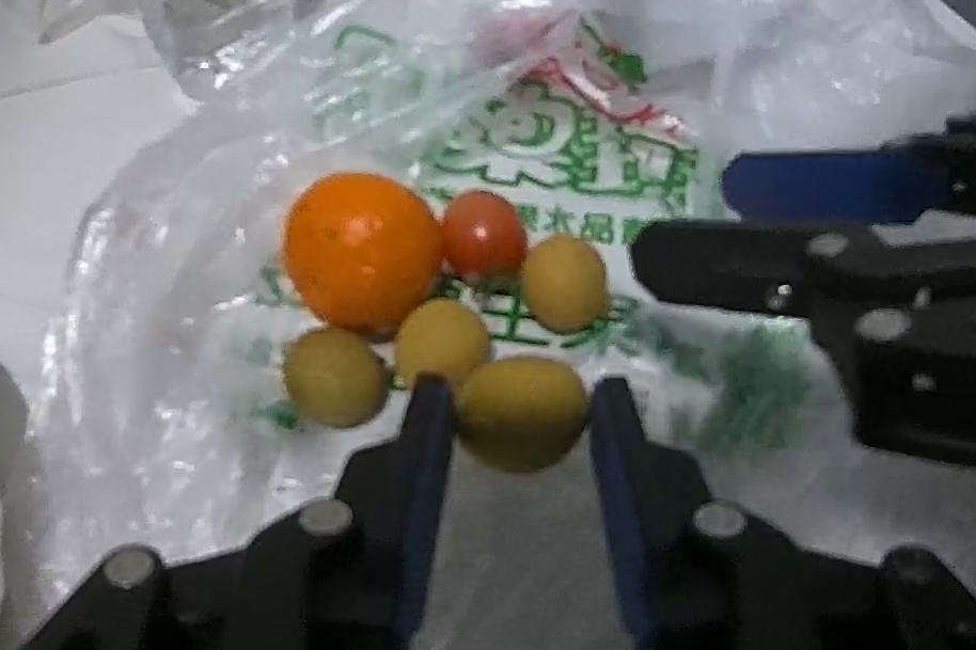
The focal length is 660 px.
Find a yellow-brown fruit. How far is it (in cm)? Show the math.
Position in the image: (522, 424)
Opposite edges: (521, 355), (521, 474)
Size in pixels = 474 - 355 = 119 px
True size ≈ 2.3 cm
Distance = focal length × true size / size in pixels = 660 × 2.3 / 119 = 12.8 cm
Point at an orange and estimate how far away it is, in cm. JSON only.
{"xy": [361, 262], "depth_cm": 15.9}
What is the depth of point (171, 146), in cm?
16.6
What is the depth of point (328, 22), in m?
0.210
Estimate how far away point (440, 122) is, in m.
0.216
